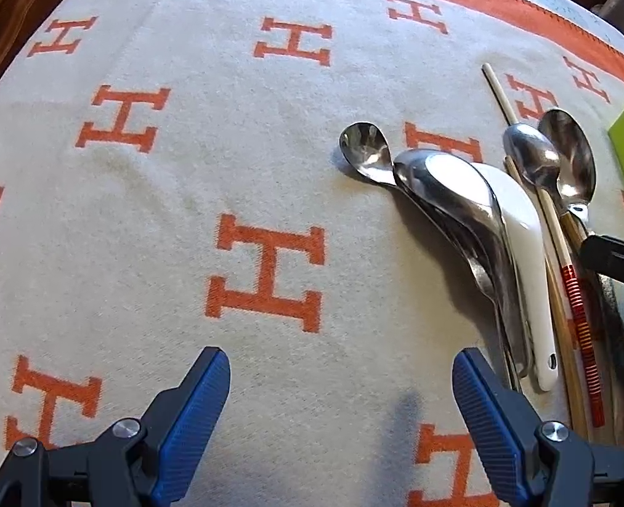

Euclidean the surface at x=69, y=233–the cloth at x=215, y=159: 0.08 m
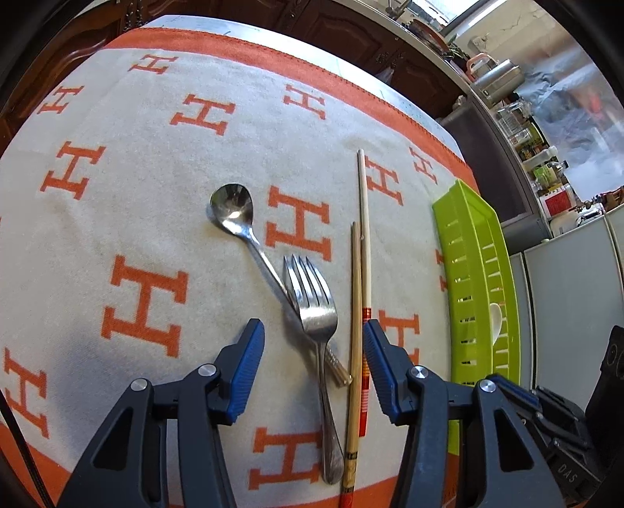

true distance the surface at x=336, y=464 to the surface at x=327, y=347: 0.09 m
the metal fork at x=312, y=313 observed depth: 0.13 m
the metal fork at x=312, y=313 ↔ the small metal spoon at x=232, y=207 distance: 0.07 m
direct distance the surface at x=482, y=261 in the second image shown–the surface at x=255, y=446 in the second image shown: 0.23 m
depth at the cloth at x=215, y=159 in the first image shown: 0.17 m
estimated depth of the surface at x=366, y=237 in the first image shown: 0.16 m
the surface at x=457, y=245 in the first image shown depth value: 0.16 m
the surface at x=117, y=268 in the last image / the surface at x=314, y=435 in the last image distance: 0.15 m
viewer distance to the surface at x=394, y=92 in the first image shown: 0.20 m
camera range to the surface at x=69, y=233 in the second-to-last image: 0.15 m
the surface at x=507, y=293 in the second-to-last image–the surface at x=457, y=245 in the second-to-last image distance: 0.03 m
